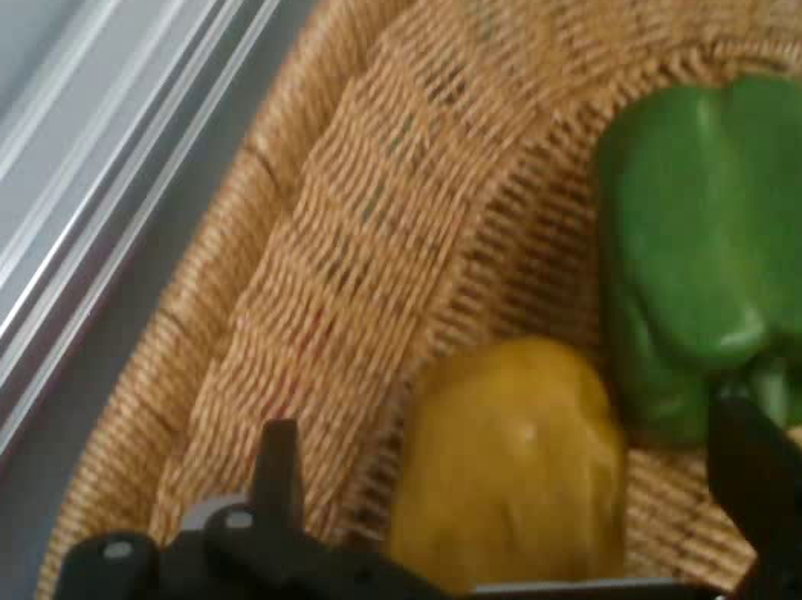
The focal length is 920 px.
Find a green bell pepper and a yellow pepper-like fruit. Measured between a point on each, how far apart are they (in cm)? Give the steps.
Green bell pepper: pixel (712, 252), depth ≈ 20.6 cm
Yellow pepper-like fruit: pixel (514, 469), depth ≈ 20.2 cm
Difference across the image ≈ 6.5 cm
Depth difference = 20.6 - 20.2 = 0.4 cm
Straight-line distance = √(difference across the image² + depth difference²) = √(6.5² + 0.4²) = 6.5 cm
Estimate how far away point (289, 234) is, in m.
0.249
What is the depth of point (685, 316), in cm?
20.2
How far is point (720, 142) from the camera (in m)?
0.218
